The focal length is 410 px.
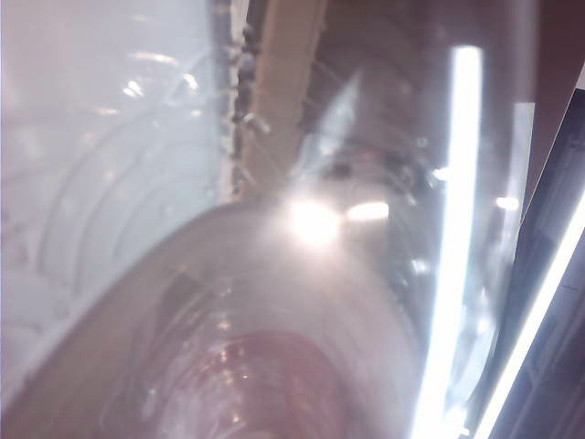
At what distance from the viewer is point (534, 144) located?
1.609 ft
